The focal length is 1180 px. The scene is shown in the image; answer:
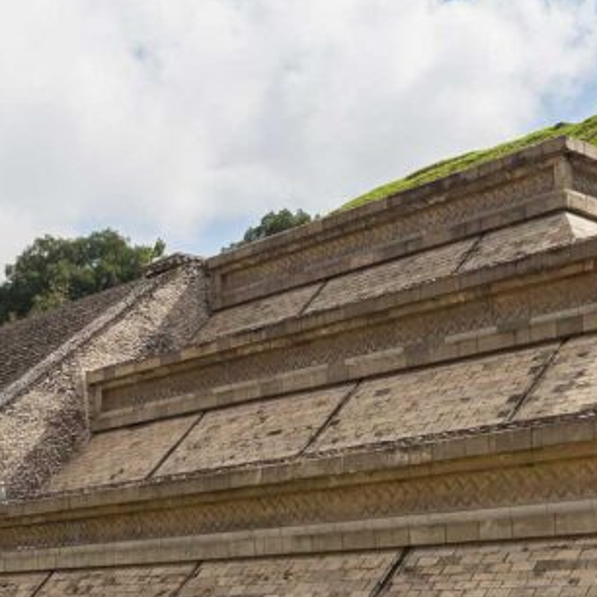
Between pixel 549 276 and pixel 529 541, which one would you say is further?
pixel 549 276

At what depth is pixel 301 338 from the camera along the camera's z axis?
21.2 m

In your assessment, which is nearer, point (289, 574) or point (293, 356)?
point (289, 574)

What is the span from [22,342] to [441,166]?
28.4m

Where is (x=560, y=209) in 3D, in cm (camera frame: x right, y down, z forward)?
(447, -151, 1990)

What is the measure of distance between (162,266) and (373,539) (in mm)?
15130

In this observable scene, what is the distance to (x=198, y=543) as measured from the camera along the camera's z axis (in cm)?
1711

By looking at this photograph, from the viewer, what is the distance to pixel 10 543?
21021mm

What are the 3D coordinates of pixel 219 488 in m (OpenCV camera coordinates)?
(-1.15, 2.77, 17.07)

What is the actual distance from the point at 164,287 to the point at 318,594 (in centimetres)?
1387

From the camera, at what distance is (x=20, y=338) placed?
30.1 metres

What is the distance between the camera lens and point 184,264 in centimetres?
2815

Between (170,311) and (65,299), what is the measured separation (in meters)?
26.9

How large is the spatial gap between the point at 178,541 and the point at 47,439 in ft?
24.2

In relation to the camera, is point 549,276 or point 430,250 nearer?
point 549,276

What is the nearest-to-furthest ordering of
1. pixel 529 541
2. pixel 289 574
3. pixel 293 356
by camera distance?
pixel 529 541 < pixel 289 574 < pixel 293 356

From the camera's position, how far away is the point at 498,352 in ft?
55.9

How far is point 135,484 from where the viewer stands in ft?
60.8

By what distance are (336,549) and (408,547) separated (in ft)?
4.08

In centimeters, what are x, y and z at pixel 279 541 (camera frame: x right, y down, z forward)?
(-25, 328, 1579)

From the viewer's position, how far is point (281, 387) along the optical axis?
67.7 feet

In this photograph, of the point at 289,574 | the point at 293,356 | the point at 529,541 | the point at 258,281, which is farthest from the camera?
the point at 258,281

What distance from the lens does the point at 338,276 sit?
24467 millimetres
